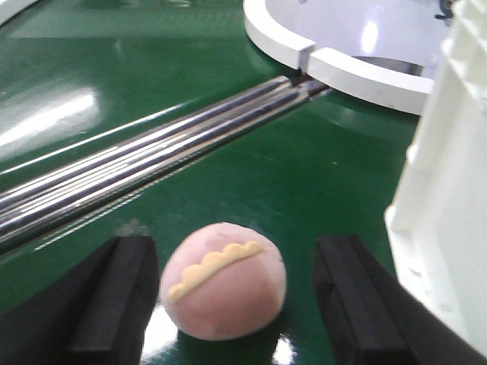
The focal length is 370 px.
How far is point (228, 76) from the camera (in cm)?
58.9
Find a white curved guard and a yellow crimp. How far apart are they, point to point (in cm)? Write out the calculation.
White curved guard: at (358, 65), depth: about 50.8 cm
Yellow crimp: at (212, 265), depth: about 24.4 cm
Difference across the image: about 27.2 cm
Depth difference = 50.8 - 24.4 = 26.4 cm
Total distance = sqrt(difference across the image^2 + depth difference^2) = sqrt(27.2^2 + 26.4^2) = 37.9 cm
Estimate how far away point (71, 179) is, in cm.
43.2
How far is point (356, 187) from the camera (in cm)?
39.7
